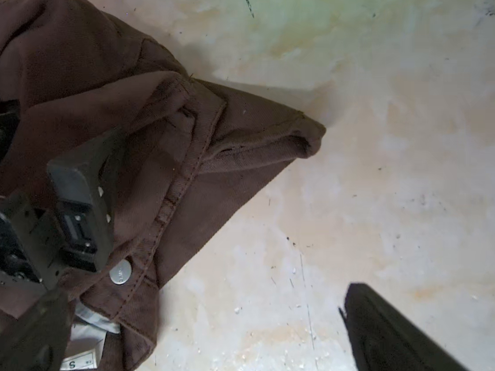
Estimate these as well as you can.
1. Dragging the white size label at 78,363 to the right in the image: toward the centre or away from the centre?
toward the centre
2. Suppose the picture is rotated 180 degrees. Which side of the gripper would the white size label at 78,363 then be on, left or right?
right
